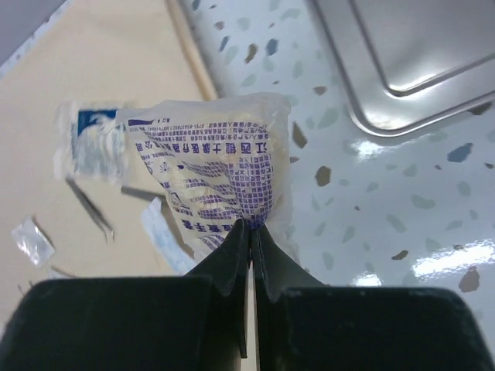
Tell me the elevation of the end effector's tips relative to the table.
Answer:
around 5.9 in
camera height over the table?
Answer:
around 11.3 in
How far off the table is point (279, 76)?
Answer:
around 0.0 in
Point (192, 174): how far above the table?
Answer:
around 6.5 in
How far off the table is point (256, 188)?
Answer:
around 6.6 in
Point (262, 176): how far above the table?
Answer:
around 6.6 in
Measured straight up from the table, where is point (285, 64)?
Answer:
around 0.0 in
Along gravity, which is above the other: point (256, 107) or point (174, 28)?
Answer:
point (256, 107)
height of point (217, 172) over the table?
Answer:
around 6.6 in
